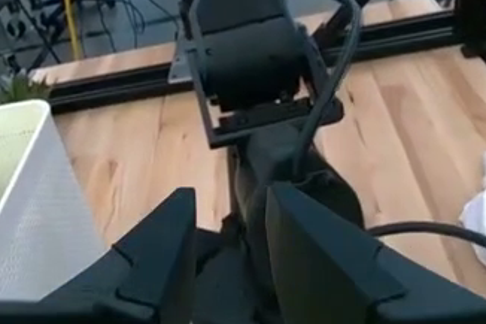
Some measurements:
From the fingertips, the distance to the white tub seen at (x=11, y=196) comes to 24 centimeters.
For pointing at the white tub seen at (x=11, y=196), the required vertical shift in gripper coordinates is down.
